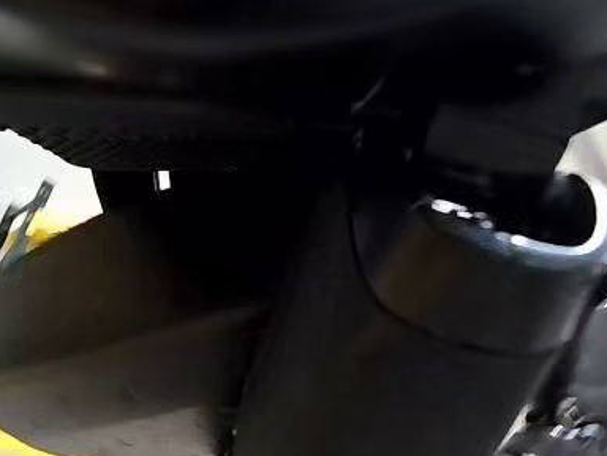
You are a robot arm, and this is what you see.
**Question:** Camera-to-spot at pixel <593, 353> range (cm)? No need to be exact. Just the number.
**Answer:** 21

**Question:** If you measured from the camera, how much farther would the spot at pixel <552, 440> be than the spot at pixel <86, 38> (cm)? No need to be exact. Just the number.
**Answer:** 15

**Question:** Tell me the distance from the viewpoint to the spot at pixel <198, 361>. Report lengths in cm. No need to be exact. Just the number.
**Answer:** 9

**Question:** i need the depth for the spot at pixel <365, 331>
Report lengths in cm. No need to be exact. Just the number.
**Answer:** 7

